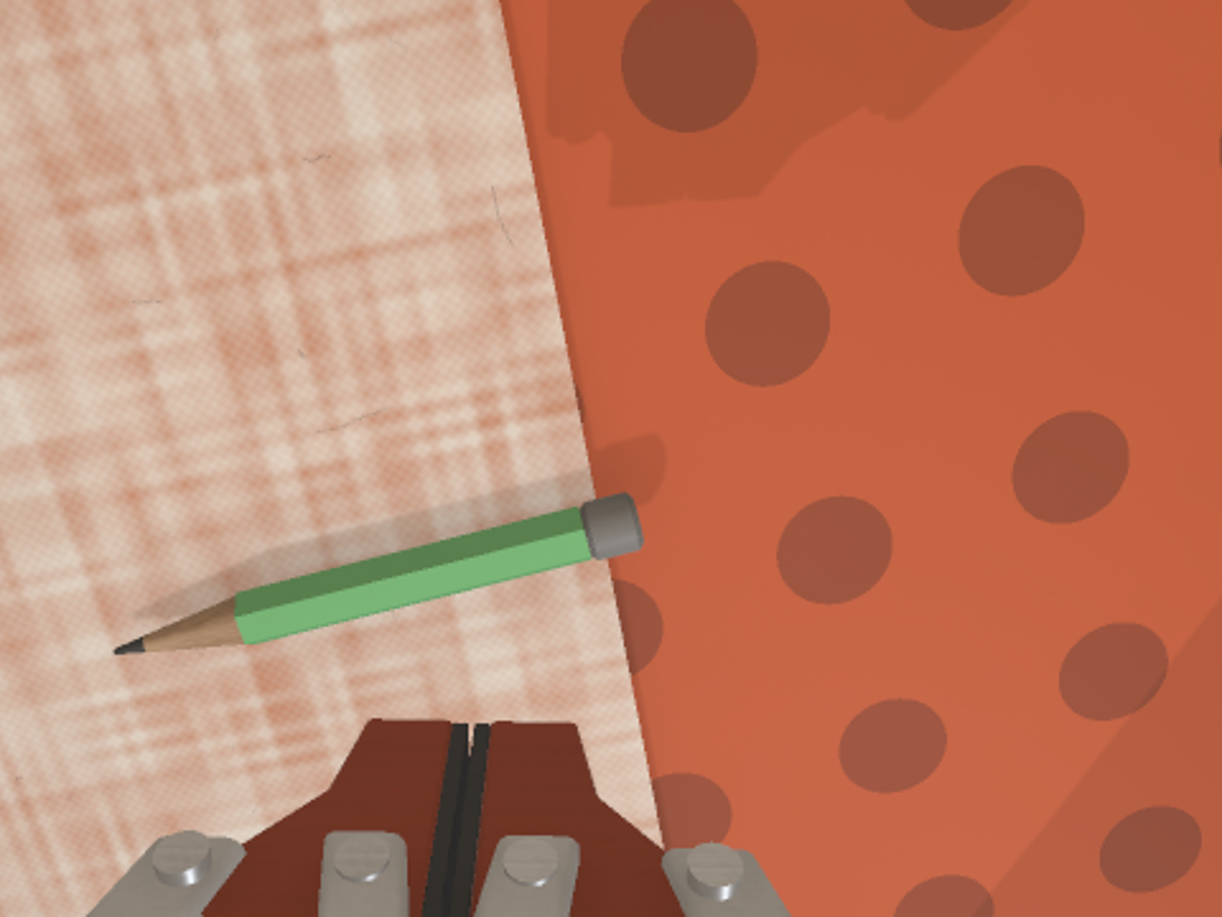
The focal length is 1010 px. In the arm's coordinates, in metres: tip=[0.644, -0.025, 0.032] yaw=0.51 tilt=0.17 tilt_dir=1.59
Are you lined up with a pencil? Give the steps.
Pencil: at (408, 576)
Spot straight below the gripper: (479, 557)
Offset right in the image ≈ -0.012 m
Offset up in the image ≈ -0.003 m
Image right, in the arm's axes = (cos(yaw), sin(yaw)) = (cos(0.51), sin(0.51)) = (0.873, 0.488)
Image up, in the arm's axes = (-sin(yaw), cos(yaw)) = (-0.488, 0.873)
Move = offset right × image right + offset up × image up = -0.012 × (0.873, 0.488) + (-0.003) × (-0.488, 0.873) = (-0.009, -0.008) m
Goal = tip + move = (0.644, -0.025) + (-0.009, -0.008) = (0.635, -0.033) m
Distance to move = √((-0.009)² + (-0.008)²) = 0.012 m
Lined up (within 0.02 m)? 0.012 < 0.02, so yes
